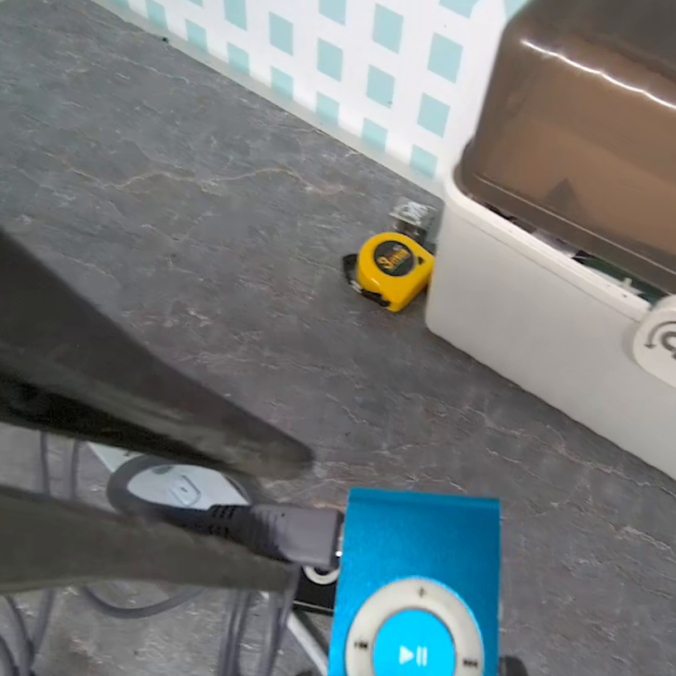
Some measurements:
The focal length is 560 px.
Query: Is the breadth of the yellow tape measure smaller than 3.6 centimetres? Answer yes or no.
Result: no
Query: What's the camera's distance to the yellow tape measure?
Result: ~44.1 centimetres
